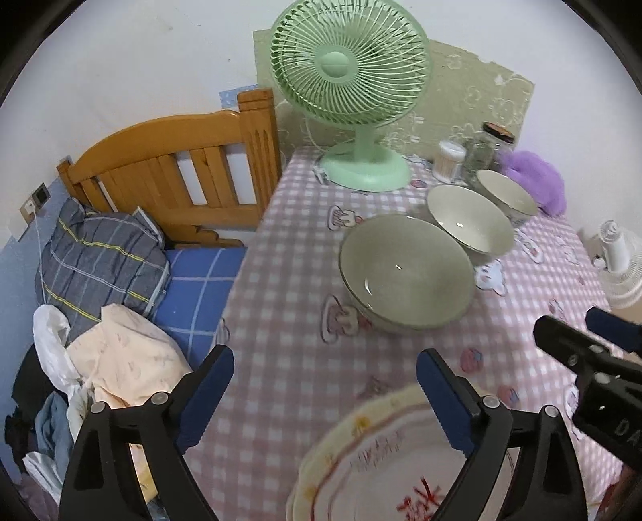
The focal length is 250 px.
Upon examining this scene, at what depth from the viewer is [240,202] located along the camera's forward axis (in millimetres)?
649

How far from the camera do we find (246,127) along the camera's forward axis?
1.426 ft

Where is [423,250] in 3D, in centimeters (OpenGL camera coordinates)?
(10.3, 3.1, -24.1)

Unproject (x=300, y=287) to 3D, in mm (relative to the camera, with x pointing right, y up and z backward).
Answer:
(-26, -8, -275)

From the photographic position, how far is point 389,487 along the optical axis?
0.461 feet

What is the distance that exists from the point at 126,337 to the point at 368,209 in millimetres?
548

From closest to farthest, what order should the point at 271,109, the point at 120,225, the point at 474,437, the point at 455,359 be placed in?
the point at 474,437
the point at 455,359
the point at 271,109
the point at 120,225

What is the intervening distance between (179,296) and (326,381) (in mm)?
566

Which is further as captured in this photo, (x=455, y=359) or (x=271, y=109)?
(x=271, y=109)

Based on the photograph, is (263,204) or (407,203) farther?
(263,204)

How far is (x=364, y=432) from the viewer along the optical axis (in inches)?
5.80

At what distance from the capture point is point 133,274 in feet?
1.809

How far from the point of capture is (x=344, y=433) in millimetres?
154

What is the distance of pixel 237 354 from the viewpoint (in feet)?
0.746

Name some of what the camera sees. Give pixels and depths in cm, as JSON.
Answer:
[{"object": "green desk fan", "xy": [353, 92], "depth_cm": 23.1}]

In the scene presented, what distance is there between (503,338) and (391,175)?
313 millimetres

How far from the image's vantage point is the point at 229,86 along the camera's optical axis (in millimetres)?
381

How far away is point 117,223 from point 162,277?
10.68 inches
